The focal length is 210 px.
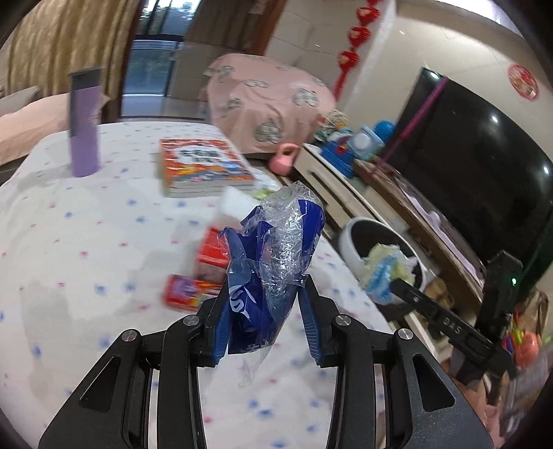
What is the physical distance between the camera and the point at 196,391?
0.157ft

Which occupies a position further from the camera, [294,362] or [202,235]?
[202,235]

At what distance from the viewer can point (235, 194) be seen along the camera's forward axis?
239 millimetres

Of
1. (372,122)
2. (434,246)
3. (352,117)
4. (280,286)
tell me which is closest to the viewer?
(280,286)

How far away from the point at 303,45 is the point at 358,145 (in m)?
1.604

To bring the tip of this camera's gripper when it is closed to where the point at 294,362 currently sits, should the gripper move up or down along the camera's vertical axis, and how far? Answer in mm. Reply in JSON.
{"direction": "down", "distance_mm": 110}

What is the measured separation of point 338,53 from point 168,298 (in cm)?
215.1

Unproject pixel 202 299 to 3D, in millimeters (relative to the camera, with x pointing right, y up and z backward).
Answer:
(-61, -71, -193)

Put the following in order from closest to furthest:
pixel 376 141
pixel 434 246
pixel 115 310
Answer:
pixel 115 310 < pixel 434 246 < pixel 376 141

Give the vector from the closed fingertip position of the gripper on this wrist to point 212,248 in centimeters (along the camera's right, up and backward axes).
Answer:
(-5.5, 1.2, -8.8)

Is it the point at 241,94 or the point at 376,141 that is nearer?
the point at 376,141

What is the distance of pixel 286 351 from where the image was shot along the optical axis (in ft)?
0.656

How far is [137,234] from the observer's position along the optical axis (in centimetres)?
24.4

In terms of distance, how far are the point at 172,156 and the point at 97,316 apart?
0.298 metres

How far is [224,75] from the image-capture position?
1.497 metres

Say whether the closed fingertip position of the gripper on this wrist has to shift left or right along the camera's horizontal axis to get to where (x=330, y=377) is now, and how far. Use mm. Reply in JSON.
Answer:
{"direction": "right", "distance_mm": 73}

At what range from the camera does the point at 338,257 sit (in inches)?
13.17

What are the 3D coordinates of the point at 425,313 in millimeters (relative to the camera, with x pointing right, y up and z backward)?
(142, -77, -137)

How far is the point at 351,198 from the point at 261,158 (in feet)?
2.592

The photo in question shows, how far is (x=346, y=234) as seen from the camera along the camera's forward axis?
36.2 cm

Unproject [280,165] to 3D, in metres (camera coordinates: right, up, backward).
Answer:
(0.110, 0.460, -1.544)

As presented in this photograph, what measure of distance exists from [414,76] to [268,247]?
165.7 cm

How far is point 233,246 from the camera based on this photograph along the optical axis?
11.6cm

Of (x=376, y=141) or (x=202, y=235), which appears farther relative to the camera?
(x=376, y=141)

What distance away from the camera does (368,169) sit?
1038 millimetres

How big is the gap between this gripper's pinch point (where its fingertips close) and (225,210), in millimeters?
110

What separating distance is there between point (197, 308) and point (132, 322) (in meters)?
0.072
